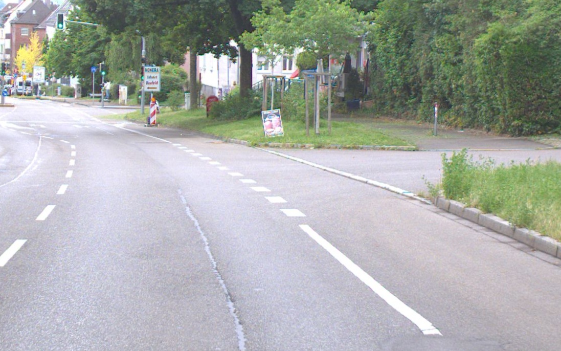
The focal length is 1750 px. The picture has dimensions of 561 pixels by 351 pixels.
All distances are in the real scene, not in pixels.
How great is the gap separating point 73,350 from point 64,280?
13.4ft

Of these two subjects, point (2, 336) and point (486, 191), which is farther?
point (486, 191)

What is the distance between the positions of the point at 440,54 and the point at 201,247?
42233 millimetres

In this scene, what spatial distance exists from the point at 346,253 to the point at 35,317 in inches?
232

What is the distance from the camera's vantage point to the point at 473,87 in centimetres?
5574

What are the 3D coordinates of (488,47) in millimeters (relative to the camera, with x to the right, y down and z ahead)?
(6241, -3808, 52810)

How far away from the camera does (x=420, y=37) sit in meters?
62.9

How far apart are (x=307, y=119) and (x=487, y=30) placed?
8.24 metres

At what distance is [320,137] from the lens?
5048cm

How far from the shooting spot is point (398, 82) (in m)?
67.8

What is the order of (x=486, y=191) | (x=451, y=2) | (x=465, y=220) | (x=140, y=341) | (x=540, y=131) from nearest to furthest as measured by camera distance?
1. (x=140, y=341)
2. (x=465, y=220)
3. (x=486, y=191)
4. (x=540, y=131)
5. (x=451, y=2)

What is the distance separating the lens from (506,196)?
21.0 m

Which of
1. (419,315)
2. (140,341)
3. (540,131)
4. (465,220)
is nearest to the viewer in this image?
(140,341)

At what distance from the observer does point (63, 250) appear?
1767 centimetres

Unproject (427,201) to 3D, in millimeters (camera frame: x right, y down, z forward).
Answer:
(2098, 371, 25122)

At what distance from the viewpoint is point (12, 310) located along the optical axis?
41.6 feet

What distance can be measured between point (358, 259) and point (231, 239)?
2641 millimetres

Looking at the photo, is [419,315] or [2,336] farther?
[419,315]

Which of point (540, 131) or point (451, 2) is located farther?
point (451, 2)

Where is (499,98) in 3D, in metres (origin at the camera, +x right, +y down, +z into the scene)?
(6.39, -2.24, 51.52)

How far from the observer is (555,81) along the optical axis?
48.2 meters

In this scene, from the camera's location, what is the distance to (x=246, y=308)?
12.9 meters

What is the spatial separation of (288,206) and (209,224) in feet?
11.7
